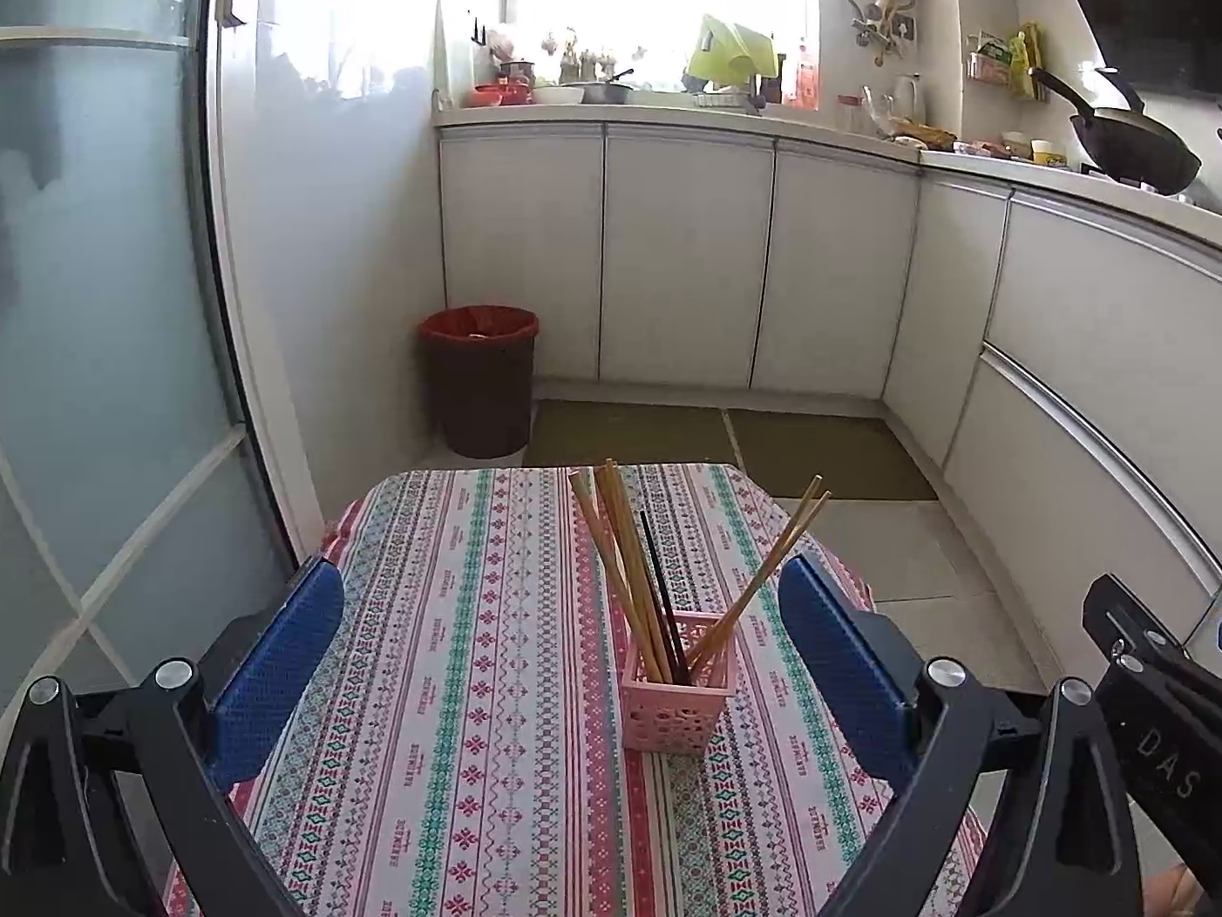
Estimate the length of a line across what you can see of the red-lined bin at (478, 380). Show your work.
True size ~ 37.5 cm
Edges: (467, 457), (479, 305)
Size in the image = sqrt((479 - 467)**2 + (457 - 305)**2) = 152 px
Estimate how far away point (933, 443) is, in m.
1.056
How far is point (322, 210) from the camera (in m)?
0.731
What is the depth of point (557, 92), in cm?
128.7
